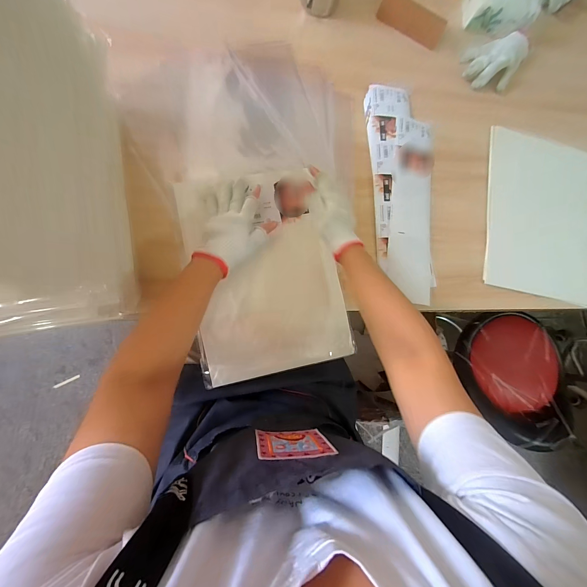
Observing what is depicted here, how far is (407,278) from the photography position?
0.522m

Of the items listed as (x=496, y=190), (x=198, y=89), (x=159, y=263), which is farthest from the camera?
(x=496, y=190)

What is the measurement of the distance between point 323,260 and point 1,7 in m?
0.447

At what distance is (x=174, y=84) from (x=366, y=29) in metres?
0.436

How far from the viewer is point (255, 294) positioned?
1.597ft

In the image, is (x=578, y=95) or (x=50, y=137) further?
(x=578, y=95)

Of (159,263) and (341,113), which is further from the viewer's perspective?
(341,113)

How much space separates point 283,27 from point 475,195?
1.789ft

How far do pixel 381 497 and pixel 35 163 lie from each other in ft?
1.378

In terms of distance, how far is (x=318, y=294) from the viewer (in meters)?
0.506

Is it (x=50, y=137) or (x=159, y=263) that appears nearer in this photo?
(x=50, y=137)

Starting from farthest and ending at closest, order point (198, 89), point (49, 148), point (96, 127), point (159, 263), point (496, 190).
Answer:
point (496, 190) → point (198, 89) → point (159, 263) → point (96, 127) → point (49, 148)

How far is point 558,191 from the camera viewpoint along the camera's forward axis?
68.2 cm

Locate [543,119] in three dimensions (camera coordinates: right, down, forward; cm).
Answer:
(76.2, -53.1, 83.4)

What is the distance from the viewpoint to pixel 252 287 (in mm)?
484

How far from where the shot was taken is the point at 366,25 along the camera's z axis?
0.602 m

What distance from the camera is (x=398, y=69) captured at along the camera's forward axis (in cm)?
62.3

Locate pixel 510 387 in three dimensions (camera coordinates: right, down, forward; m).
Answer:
(0.645, 0.280, 0.813)

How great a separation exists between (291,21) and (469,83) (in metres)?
0.415

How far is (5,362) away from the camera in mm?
1124

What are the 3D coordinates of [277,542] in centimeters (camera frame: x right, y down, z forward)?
(-1.2, 17.9, 19.6)

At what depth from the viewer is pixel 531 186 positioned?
0.759 metres

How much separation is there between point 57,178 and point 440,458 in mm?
462
